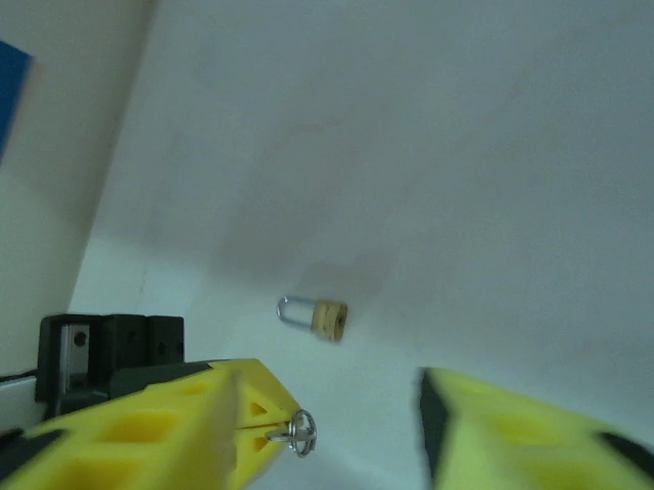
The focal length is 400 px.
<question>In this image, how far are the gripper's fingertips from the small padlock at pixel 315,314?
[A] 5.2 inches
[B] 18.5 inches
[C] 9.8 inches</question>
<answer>[C] 9.8 inches</answer>
